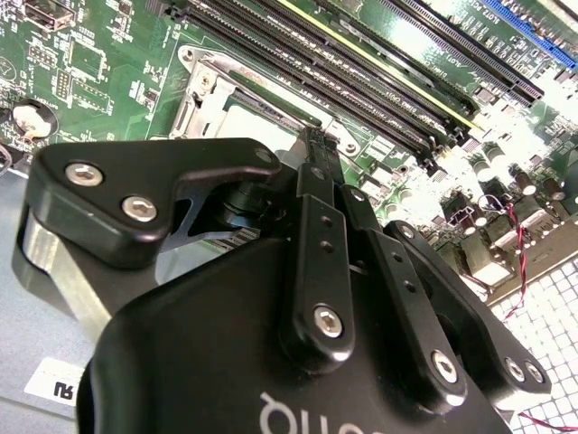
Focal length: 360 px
The cpu at (257, 118) sits 184 mm from the camera.
In camera coordinates, the spot at pixel (554, 270) has a depth of 186 mm.
The segment joining the cpu at (257, 118) and the spot at pixel (297, 78) has a length of 29 mm.
The spot at pixel (255, 324) lies at roughly 69 mm from the camera.
Measured from the camera, the spot at pixel (369, 84) is 173 mm away.
The estimated depth of the spot at pixel (421, 83) from the camera is 165 mm.
The straight-line distance between the spot at pixel (255, 324) and the spot at pixel (369, 84) is 142 mm.
